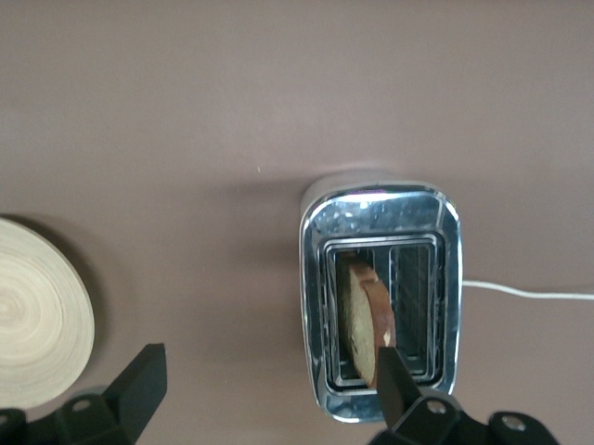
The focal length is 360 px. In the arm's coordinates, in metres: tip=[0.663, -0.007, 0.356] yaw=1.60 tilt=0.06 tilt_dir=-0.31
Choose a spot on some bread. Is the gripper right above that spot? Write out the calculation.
Bread: pixel (368, 324)
Where the gripper would land: (294, 221)
Offset right in the image ~ 0.068 m
Offset up in the image ~ -0.055 m
Image right, in the arm's axes = (cos(yaw), sin(yaw)) = (cos(1.60), sin(1.60)) = (-0.029, 1.000)
Image up, in the arm's axes = (-sin(yaw), cos(yaw)) = (-1.000, -0.029)
Move = offset right * image right + offset up * image up = 0.068 * (-0.029, 1.000) + (-0.055) * (-1.000, -0.029) = (0.053, 0.070) m
New position = tip + move = (0.663, -0.007) + (0.053, 0.070) = (0.716, 0.063) m
Distance to move = sqrt(0.053**2 + 0.070**2) = 0.088 m
Lined up (within 0.02 m)? 0.088 >= 0.02, so no
